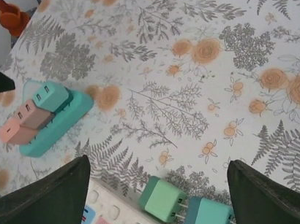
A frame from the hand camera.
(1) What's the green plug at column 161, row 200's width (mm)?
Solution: 50 mm
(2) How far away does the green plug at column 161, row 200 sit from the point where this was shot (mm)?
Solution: 338 mm
